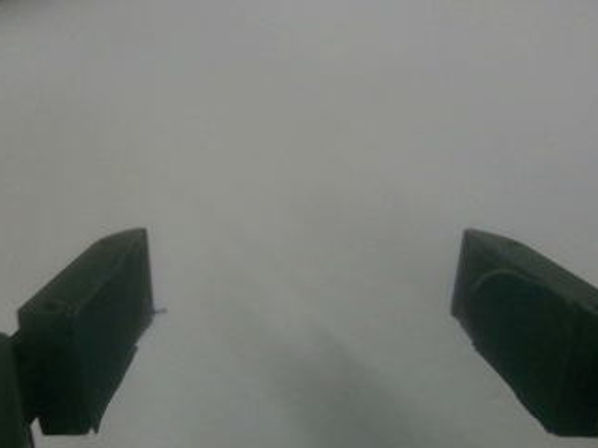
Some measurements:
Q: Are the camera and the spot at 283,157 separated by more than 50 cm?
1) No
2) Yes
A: 1
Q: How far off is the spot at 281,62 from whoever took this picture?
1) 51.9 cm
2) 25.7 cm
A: 2
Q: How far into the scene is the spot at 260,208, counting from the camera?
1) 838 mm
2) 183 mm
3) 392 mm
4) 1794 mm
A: 2
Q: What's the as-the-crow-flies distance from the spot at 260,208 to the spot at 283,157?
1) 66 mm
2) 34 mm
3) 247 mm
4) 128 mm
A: 2
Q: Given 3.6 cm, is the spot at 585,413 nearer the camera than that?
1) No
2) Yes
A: 1
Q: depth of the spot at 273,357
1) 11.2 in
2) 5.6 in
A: 2
